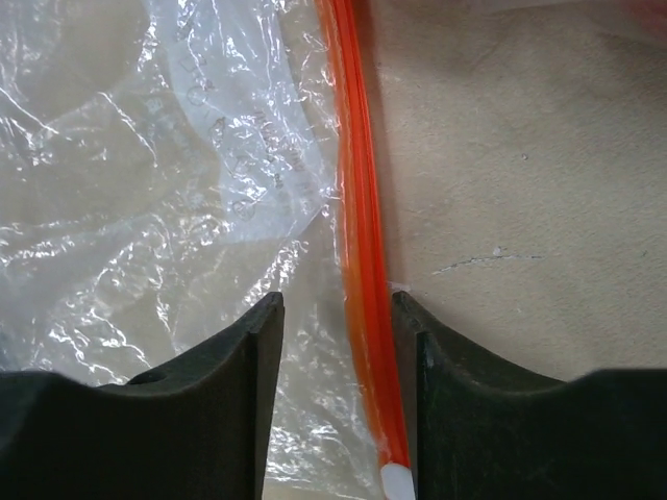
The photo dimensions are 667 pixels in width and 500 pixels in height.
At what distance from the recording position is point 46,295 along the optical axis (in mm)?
230

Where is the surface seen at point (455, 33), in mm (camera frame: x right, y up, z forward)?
(39, 74, 136)

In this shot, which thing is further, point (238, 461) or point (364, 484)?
point (364, 484)

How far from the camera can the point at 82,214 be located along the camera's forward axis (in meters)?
0.218

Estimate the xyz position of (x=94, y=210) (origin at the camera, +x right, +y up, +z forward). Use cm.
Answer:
(-13.0, 2.4, 21.4)

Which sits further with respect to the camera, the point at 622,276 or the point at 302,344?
the point at 302,344

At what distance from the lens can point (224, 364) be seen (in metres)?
0.081

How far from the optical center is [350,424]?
16.1cm

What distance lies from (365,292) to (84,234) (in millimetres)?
163

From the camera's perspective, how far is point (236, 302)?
18.3cm

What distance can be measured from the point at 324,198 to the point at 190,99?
80mm

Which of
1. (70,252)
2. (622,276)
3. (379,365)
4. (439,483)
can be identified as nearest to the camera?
(439,483)

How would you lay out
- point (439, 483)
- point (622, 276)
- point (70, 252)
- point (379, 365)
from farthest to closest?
1. point (70, 252)
2. point (379, 365)
3. point (622, 276)
4. point (439, 483)

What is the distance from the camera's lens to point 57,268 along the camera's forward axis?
0.225m

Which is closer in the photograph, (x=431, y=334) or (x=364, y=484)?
(x=431, y=334)

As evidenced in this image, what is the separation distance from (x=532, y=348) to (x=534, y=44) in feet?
0.323

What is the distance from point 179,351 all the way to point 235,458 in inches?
5.30

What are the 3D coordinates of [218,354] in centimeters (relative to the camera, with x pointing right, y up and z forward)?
(-2.6, -2.1, 8.7)

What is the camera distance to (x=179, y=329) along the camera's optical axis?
20.0 cm

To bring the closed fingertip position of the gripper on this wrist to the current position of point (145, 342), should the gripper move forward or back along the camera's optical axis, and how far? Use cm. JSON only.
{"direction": "forward", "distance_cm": 6.0}

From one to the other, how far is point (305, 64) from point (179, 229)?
0.093m

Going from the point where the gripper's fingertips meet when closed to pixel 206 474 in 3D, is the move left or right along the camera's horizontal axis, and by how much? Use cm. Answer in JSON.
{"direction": "left", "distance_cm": 2.2}

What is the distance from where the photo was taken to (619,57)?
119mm

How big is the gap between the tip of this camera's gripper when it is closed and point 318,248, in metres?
0.024

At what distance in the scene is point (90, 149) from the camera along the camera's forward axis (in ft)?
0.692

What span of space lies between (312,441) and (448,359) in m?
0.108

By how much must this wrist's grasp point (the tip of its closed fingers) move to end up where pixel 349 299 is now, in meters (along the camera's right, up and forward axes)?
(0.005, -0.001, 0.004)
